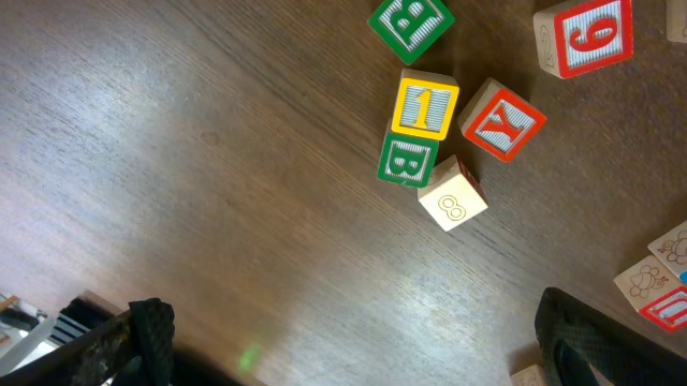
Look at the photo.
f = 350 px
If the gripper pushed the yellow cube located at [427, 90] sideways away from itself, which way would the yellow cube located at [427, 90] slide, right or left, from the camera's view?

Right

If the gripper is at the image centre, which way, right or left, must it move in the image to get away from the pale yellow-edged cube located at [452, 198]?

Left

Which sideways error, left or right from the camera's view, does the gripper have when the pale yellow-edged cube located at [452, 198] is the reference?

Left

